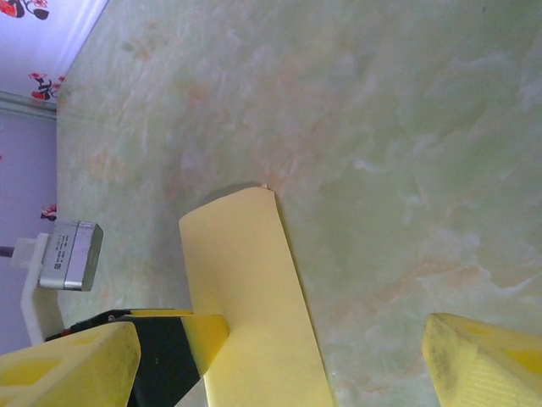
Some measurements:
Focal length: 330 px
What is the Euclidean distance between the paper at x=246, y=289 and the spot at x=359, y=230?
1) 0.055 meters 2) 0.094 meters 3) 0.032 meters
2

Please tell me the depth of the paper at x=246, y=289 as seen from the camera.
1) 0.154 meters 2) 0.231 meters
2

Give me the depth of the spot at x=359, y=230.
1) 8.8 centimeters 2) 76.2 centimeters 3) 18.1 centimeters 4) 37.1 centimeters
3

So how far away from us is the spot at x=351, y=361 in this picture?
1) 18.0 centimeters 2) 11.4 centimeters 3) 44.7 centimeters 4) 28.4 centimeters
1

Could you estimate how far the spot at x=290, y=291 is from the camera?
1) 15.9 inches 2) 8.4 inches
2

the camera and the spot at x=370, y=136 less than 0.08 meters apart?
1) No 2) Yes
1

